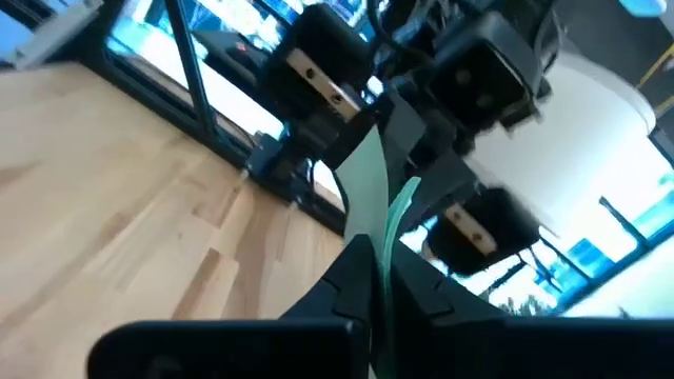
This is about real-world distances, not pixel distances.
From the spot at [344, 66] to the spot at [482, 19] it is 0.088 m.
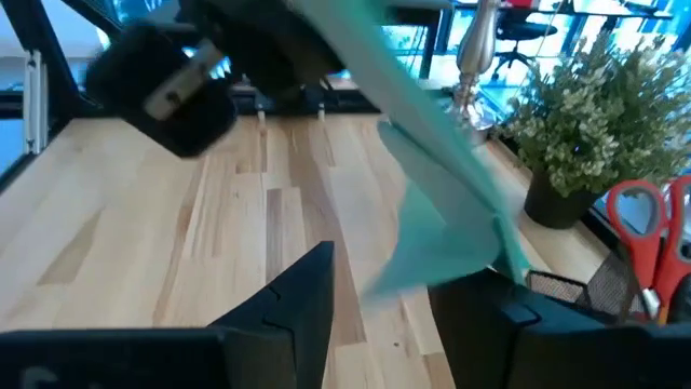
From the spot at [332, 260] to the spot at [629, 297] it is 0.294 m.
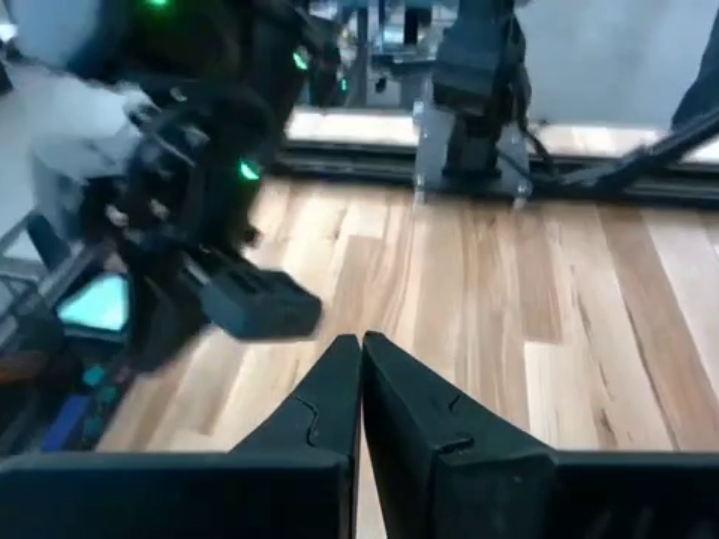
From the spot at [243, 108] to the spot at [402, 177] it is 0.376 m.
